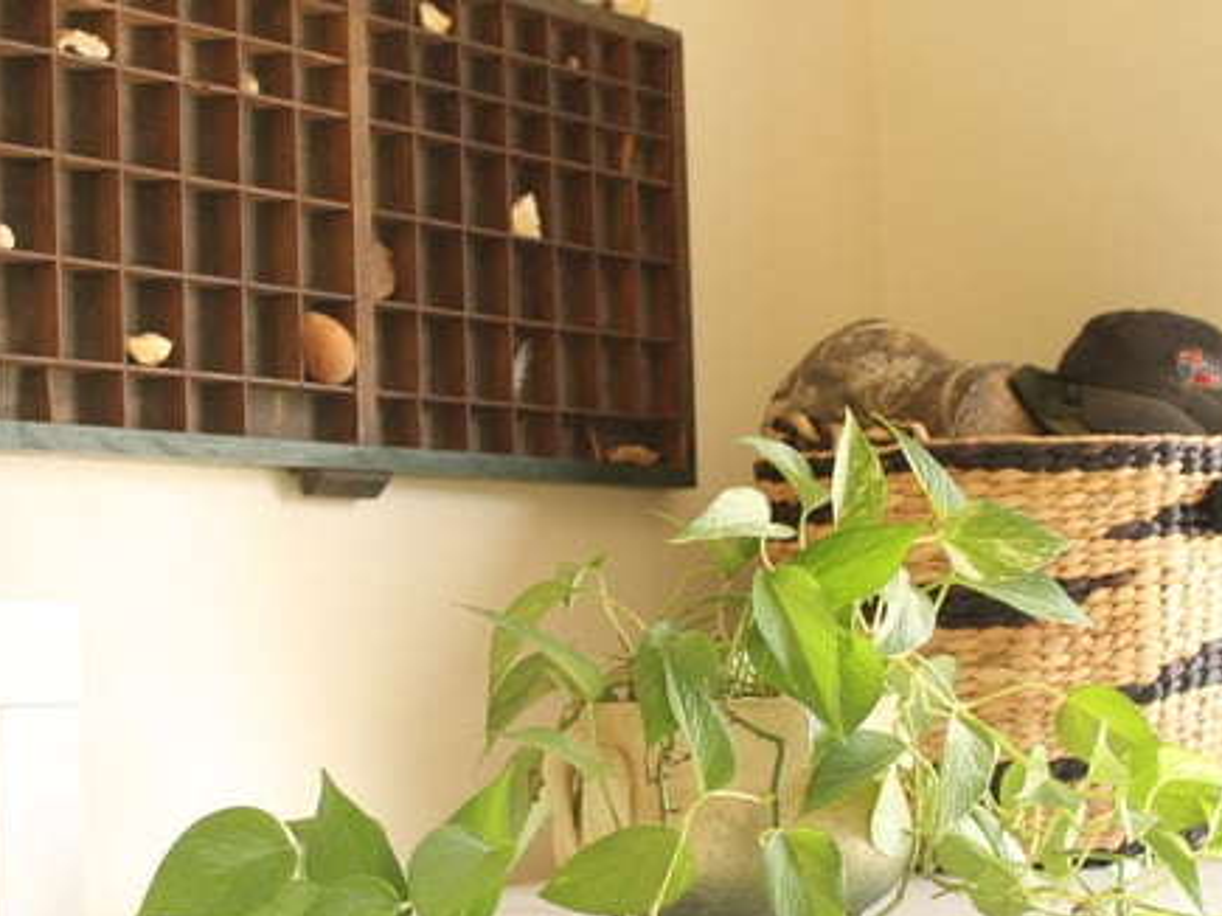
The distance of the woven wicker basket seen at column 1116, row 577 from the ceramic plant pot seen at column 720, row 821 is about 0.55 m.
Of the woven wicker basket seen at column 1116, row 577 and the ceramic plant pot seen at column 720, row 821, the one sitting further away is the woven wicker basket.
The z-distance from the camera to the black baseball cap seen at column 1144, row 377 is 2.69 m.
